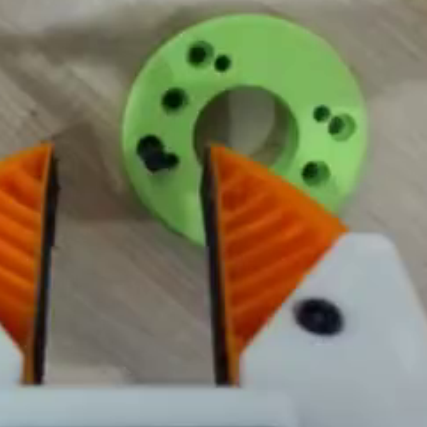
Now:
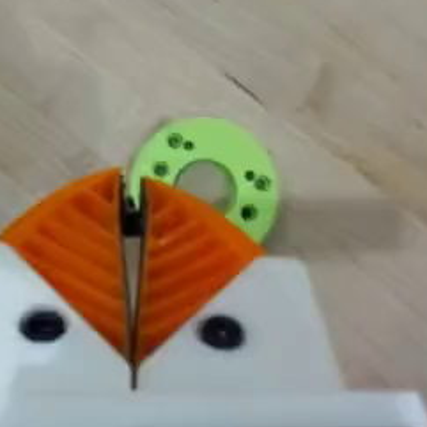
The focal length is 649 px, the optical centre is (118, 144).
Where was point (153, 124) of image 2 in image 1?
[163, 21]
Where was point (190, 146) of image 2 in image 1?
[225, 63]
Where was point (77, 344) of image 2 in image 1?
on the gripper
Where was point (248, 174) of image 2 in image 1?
[319, 112]
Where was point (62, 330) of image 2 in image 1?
on the gripper
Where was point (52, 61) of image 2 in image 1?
out of view
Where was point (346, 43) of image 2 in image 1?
out of view
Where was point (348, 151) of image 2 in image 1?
out of view
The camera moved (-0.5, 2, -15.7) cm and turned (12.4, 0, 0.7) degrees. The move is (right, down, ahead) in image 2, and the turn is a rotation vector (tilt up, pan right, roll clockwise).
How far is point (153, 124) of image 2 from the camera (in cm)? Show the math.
Match in image 1: (163, 21)
Lens distortion: small
With the camera's turn undone = (163, 21) rotated by (-12.4, 0, -0.7) degrees = (162, 162)
Disparity in y = 162 - 124 = 38 px
Pixels from centre = 162 - 144 = 18 px
Depth = (focal length * move down - pixels from centre * move ahead) / disparity = (649 * 2 - 18 * (-15.7)) / 38 = (1298 - (-282.6)) / 38 = 1580.6 / 38 = 41.6 cm
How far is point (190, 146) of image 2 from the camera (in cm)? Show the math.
Match in image 1: (225, 63)
Lens distortion: small
With the camera's turn undone = (225, 63) rotated by (-12.4, 0, -0.7) degrees = (224, 203)
Disparity in y = 203 - 146 = 57 px
Pixels from centre = 203 - 144 = 59 px
Depth = (focal length * move down - pixels from centre * move ahead) / disparity = (649 * 2 - 59 * (-15.7)) / 57 = (1298 - (-926.3)) / 57 = 2224.3 / 57 = 39.0 cm
